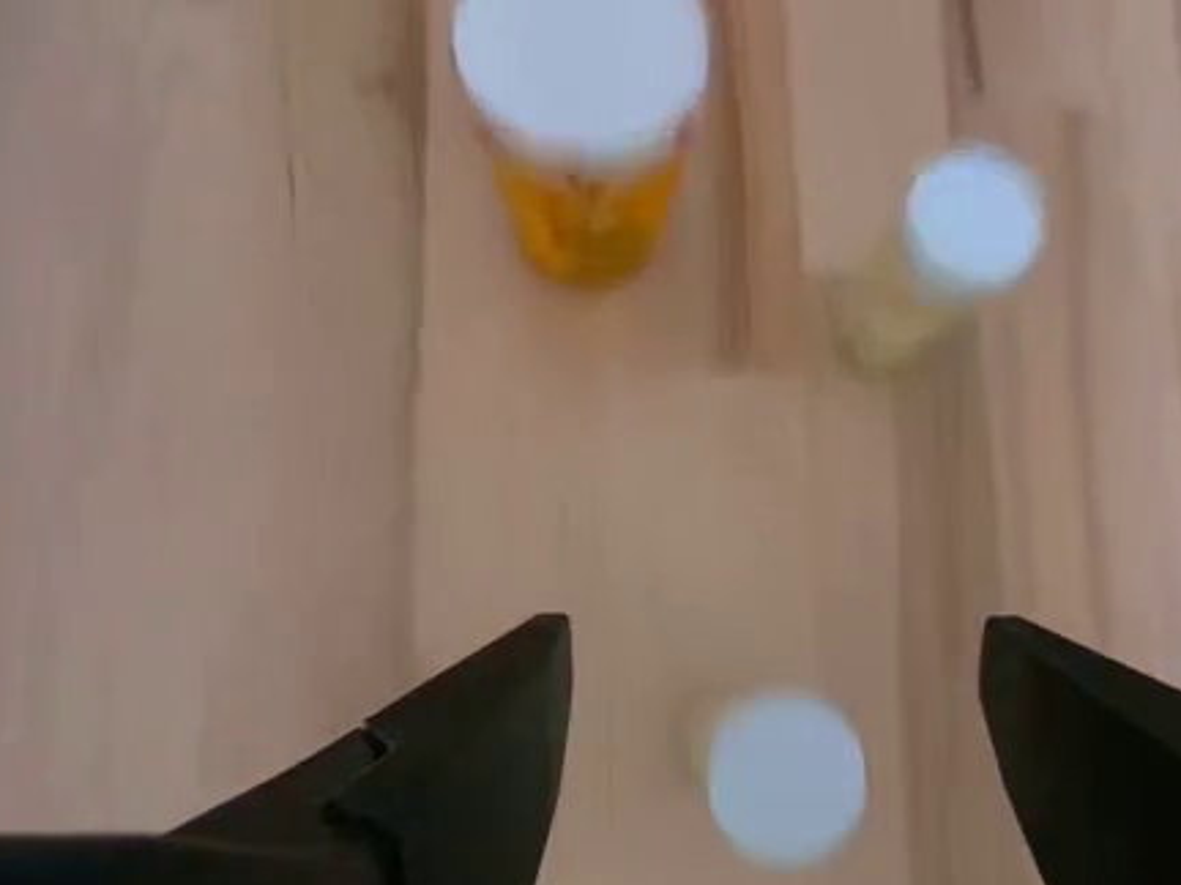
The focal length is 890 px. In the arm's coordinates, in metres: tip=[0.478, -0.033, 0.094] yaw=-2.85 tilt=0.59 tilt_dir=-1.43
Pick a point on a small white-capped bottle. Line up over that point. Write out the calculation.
Small white-capped bottle: pixel (788, 779)
Where the gripper would land: (712, 670)
Error right in the picture ≈ 0.006 m
Error up in the picture ≈ -0.018 m
Picture right, in the arm's axes = (cos(yaw), sin(yaw)) = (cos(-2.85), sin(-2.85)) = (-0.958, -0.287)
Picture up, in the arm's axes = (-sin(yaw), cos(yaw)) = (0.287, -0.958)
Move = error right × picture right + error up × picture up = 0.006 × (-0.958, -0.287) + (-0.018) × (0.287, -0.958) = (-0.011, 0.016) m
Goal = tip + move = (0.478, -0.033) + (-0.011, 0.016) = (0.467, -0.017) m
Length of the move = √((-0.011)² + 0.016²) = 0.019 m
Lined up to begin with (within 0.02 m)? 0.019 < 0.02, so yes
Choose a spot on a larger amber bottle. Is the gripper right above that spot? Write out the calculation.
Larger amber bottle: pixel (575, 124)
Where the gripper would land: (712, 670)
Error right in the picture ≈ -0.031 m
Error up in the picture ≈ 0.090 m
Picture right, in the arm's axes = (cos(yaw), sin(yaw)) = (cos(-2.85), sin(-2.85)) = (-0.958, -0.287)
Picture up, in the arm's axes = (-sin(yaw), cos(yaw)) = (0.287, -0.958)
Move = error right × picture right + error up × picture up = -0.031 × (-0.958, -0.287) + 0.090 × (0.287, -0.958) = (0.056, -0.077) m
Goal = tip + move = (0.478, -0.033) + (0.056, -0.077) = (0.534, -0.110) m
Length of the move = √(0.056² + (-0.077)²) = 0.095 m
Lined up (within 0.02 m)? 0.095 ≥ 0.02, so no
